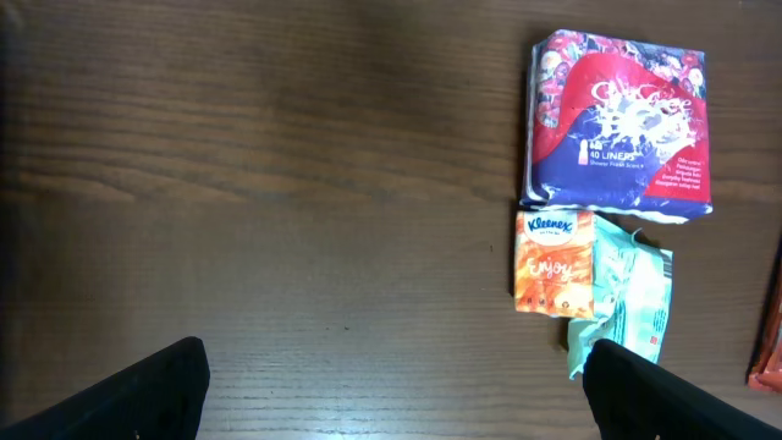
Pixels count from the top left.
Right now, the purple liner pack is 24.7 cm from the gripper tips.
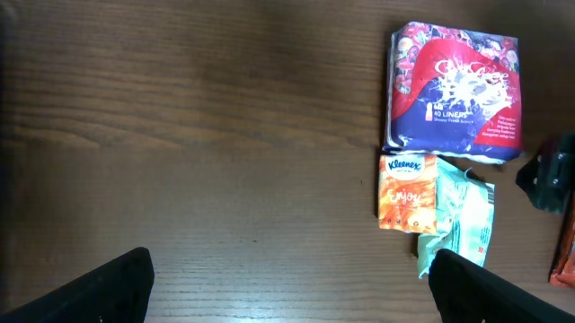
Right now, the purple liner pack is 24.7 cm from the gripper tips.
